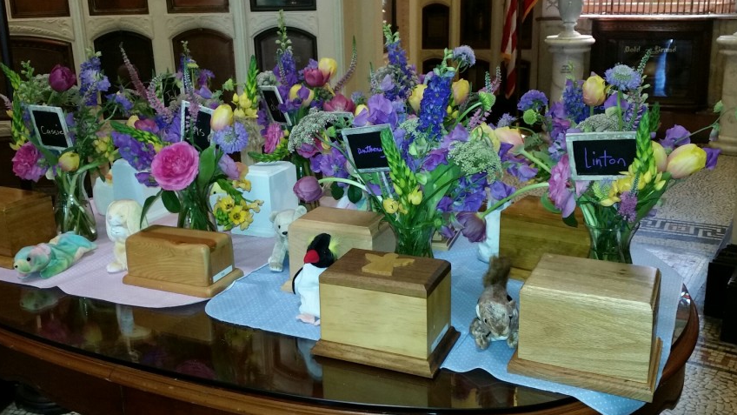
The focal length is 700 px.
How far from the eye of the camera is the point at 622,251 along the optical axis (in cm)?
120

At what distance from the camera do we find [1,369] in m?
1.33

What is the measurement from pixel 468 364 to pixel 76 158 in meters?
1.05

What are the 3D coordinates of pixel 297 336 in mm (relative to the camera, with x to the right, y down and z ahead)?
(-122, 221, 1199)

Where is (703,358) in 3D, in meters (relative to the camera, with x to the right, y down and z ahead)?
(1.16, 0.52, 2.44)

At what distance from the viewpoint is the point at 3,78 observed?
3579mm

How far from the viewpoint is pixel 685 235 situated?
356cm

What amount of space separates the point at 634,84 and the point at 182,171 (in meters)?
0.86

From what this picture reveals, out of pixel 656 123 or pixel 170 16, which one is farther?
pixel 170 16

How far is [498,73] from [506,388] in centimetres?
62

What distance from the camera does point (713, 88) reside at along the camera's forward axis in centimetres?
577

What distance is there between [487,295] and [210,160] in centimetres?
65

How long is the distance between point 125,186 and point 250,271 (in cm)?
57

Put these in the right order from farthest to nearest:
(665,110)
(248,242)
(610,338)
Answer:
(665,110) → (248,242) → (610,338)

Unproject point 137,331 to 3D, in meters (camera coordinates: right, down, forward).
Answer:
(-0.41, 0.22, 1.24)

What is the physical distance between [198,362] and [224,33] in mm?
2923

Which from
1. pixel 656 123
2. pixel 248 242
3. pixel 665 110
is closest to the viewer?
pixel 656 123

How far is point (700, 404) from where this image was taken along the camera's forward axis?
2.18m

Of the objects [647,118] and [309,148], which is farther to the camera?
[309,148]

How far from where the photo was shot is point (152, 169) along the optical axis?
136 centimetres

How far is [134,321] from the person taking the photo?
128 centimetres

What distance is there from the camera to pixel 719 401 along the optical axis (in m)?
2.19

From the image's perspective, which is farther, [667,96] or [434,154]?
[667,96]
